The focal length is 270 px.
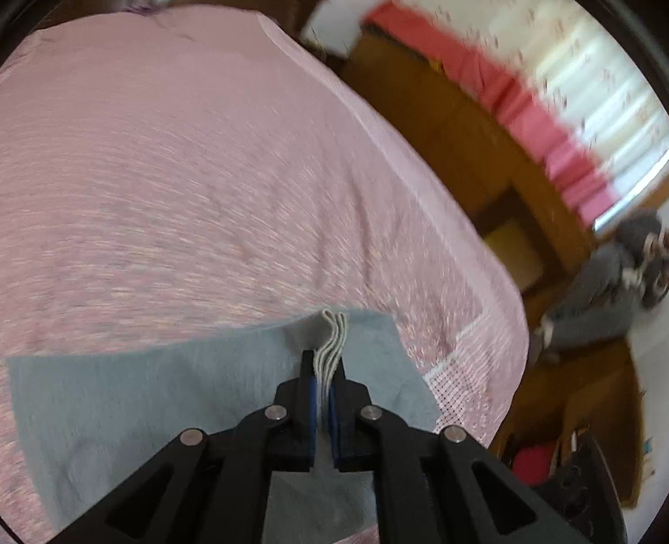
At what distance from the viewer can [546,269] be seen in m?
1.170

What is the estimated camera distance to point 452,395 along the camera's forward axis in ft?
1.010

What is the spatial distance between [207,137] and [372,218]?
0.300 meters

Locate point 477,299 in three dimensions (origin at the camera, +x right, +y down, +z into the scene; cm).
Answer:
(28.0, 5.2, 47.4)

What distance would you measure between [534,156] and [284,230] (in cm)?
171.5

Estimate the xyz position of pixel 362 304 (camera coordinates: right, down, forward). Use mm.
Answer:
(35, 40, 327)

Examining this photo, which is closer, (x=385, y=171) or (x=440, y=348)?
(x=440, y=348)

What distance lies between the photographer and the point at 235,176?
33.8 centimetres

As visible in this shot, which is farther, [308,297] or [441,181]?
[441,181]

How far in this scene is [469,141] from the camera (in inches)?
52.14

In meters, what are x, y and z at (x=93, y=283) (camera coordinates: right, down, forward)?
(-0.230, 0.008, 0.180)

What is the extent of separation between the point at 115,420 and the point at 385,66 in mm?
2220

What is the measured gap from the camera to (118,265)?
20.2 centimetres

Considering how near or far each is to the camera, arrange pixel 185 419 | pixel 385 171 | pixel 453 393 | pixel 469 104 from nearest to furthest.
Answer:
1. pixel 185 419
2. pixel 453 393
3. pixel 385 171
4. pixel 469 104

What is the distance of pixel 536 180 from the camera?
1.077m

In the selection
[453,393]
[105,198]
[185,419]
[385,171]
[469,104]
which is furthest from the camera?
[469,104]

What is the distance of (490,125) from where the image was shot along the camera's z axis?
3.931ft

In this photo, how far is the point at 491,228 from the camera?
54.38 inches

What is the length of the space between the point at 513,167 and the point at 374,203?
4.102 ft

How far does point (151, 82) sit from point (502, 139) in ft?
5.240

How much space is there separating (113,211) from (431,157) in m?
1.701

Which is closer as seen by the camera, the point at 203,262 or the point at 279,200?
the point at 203,262

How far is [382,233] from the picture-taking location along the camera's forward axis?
424 millimetres
